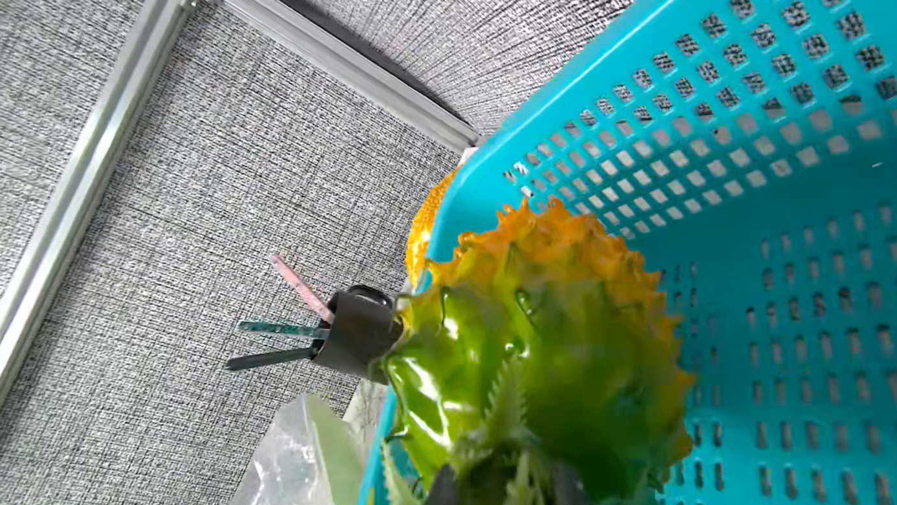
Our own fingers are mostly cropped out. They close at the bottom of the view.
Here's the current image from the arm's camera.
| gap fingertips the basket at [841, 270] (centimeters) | 15.3 |
